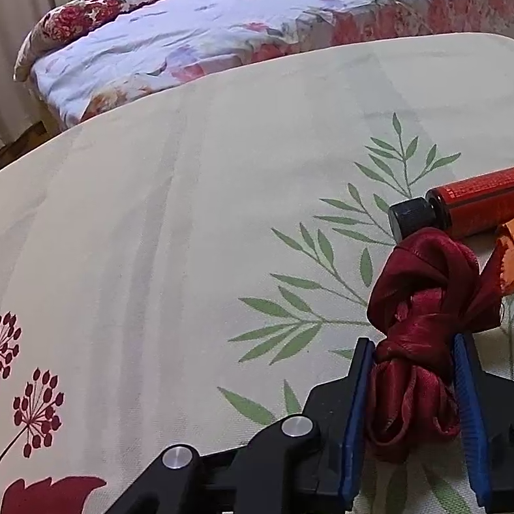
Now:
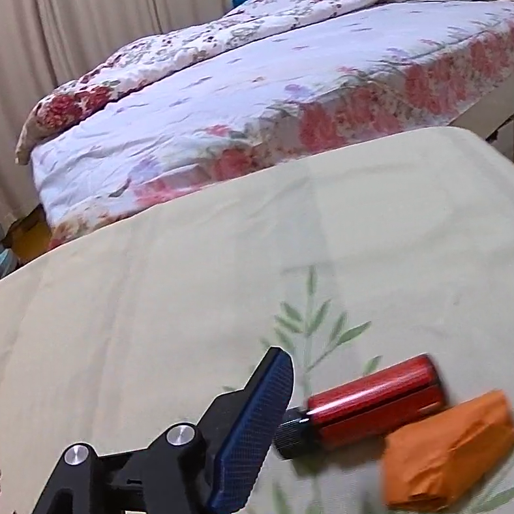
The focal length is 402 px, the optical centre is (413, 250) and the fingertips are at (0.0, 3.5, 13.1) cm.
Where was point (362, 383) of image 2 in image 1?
[480, 179]
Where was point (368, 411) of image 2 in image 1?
[490, 197]
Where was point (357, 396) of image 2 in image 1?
[478, 185]
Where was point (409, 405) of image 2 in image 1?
out of view
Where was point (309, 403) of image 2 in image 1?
[432, 193]
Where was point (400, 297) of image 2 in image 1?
[483, 138]
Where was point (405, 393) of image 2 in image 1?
out of view
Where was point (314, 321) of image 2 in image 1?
[407, 150]
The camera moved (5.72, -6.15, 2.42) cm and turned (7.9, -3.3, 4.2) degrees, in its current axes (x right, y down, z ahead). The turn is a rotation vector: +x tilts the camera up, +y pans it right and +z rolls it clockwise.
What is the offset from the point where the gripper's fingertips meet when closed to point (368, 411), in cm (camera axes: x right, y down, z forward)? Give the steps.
Same point in image 1: (490, 197)
Lens distortion: significant, but it mostly cancels in the depth
With the camera's turn undone = (490, 197) rotated by (-7.9, 3.3, -4.2) degrees = (511, 246)
Parallax in y = 246 - 411 = -165 px
Pixels from centre = 246 - 250 = -4 px
Depth = (focal length × move down - pixels from centre × move ahead) / parallax = (402 × (-6.15) - (-4) × 2.42) / (-165) = (-2472.3 - (-9.68)) / (-165) = -2462.62 / (-165) = 14.9 cm
Right of the camera ≈ -1.8 cm
Down from the camera ≈ 6.4 cm
From the fingertips = (right, down, depth) - fingertips = (-1.8, 6.4, 14.9) - (0.0, 3.5, 13.1) = (-1.8, 2.9, 1.8) cm
Would the fingertips close on that exact spot? no
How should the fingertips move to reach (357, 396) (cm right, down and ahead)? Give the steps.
Same point in image 1: (478, 185)
Lens distortion: small
With the camera's turn undone = (478, 185) rotated by (-7.9, 3.3, -4.2) degrees = (498, 235)
Parallax in y = 235 - 396 = -161 px
Pixels from centre = 235 - 250 = -15 px
Depth = (focal length × move down - pixels from centre × move ahead) / parallax = (402 × (-6.15) - (-15) × 2.42) / (-161) = (-2472.3 - (-36.3)) / (-161) = -2436 / (-161) = 15.1 cm
Right of the camera ≈ -2.2 cm
Down from the camera ≈ 5.8 cm
From the fingertips = (right, down, depth) - fingertips = (-2.2, 5.8, 15.1) - (0.0, 3.5, 13.1) = (-2.2, 2.3, 2.0) cm
Would the fingertips close on that exact spot? no
